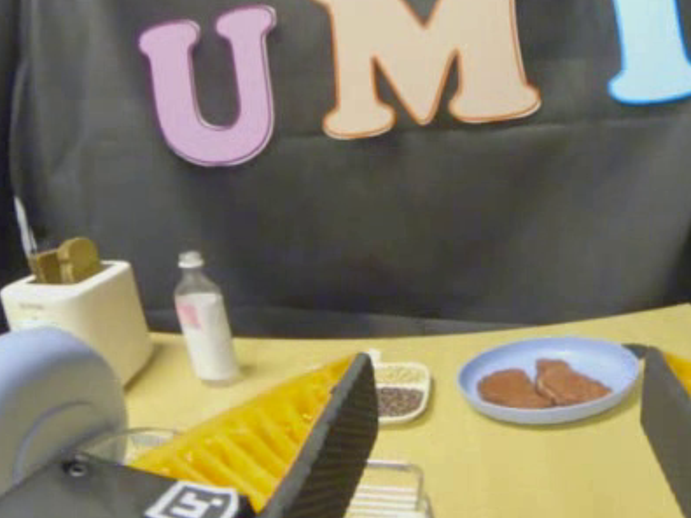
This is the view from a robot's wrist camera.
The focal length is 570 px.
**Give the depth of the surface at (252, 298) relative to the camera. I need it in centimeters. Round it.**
It's about 112 centimeters away.

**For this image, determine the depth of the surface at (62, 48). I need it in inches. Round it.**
The camera is 41 inches from the surface at (62, 48).

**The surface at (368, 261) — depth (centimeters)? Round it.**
Roughly 103 centimeters.

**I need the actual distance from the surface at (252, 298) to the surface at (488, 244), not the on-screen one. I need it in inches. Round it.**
Straight line: 18 inches.

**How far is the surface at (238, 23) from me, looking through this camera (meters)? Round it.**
That's 0.96 meters.

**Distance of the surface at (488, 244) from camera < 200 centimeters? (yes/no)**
Yes.

